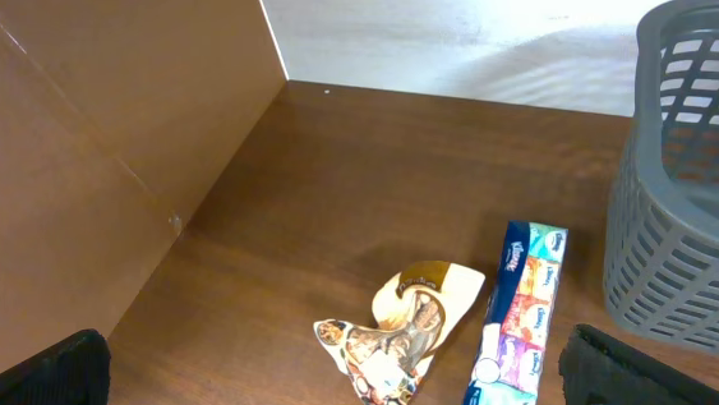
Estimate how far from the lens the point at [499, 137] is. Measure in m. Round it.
0.72 meters.
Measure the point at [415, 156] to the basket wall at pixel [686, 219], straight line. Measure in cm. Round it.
46 centimeters.
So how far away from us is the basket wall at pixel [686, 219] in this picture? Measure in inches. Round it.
12 inches.
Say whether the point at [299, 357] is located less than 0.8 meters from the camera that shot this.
Yes.
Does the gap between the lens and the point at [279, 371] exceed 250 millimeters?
Yes.
